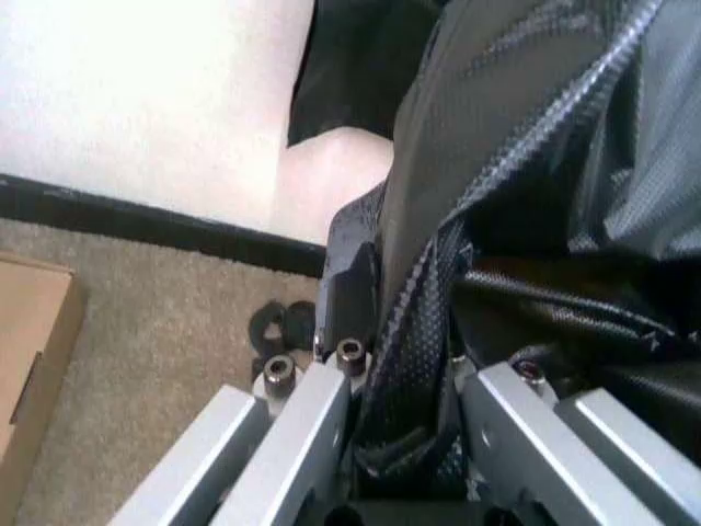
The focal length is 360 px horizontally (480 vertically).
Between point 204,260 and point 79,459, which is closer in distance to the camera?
point 79,459

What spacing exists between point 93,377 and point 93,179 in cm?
16.4

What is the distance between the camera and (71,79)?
319 millimetres

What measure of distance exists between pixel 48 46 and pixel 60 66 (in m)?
0.01

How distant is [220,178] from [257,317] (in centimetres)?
14.7

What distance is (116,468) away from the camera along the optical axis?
1.136ft

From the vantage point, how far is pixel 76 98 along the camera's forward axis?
330 millimetres

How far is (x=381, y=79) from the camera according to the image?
12.58 inches

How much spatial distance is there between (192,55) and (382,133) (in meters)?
0.19

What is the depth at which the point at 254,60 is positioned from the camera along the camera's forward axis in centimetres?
32.5

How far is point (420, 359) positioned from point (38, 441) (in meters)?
0.40

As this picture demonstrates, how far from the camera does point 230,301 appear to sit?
1.543ft

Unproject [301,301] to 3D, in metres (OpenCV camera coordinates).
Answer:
(-0.068, 0.039, 0.513)

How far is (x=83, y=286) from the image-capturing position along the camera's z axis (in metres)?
0.41

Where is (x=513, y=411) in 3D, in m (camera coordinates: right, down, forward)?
(0.034, 0.023, 0.073)

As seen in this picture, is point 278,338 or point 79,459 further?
point 278,338

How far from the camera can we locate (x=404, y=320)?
82 millimetres

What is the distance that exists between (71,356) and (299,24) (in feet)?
1.14

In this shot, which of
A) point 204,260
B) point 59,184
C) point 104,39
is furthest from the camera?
point 204,260

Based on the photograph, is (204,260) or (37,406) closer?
(37,406)

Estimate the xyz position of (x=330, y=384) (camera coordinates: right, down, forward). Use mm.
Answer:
(-4, 21, 83)

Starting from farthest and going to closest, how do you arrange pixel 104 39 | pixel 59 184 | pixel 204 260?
pixel 204 260 > pixel 59 184 > pixel 104 39

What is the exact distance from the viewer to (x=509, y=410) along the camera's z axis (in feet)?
0.24
